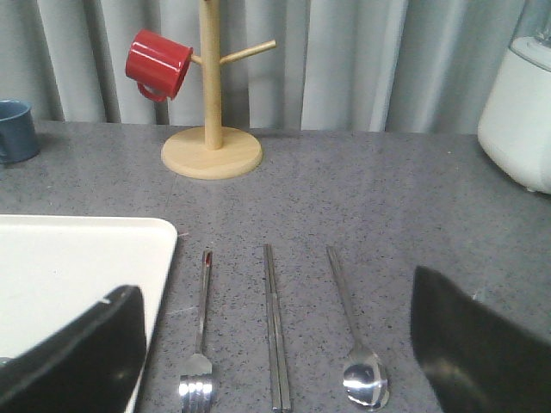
### Is the tool tip left of the spoon @ [364, 376]?
yep

### Say whether the arm needs to shift left or right to align with the fork. Use a full sentence.
The lateral correction needed for the fork is to the left.

### In the wrist cam view, is the fork up or down from where the gripper points, and by how much in mm? Use a full sentence.
In the wrist camera image, the vertical offset of the fork from the gripper's pointing line is 178 millimetres down.

### Tool tip moves 90 millimetres along its heading. Still short of the spoon @ [364, 376] afterwards?
yep

### By how much should the gripper move forward to bring its tips level with the fork in mm? Use a full sentence.
The axial distance from the jaws to the fork is 162 millimetres.

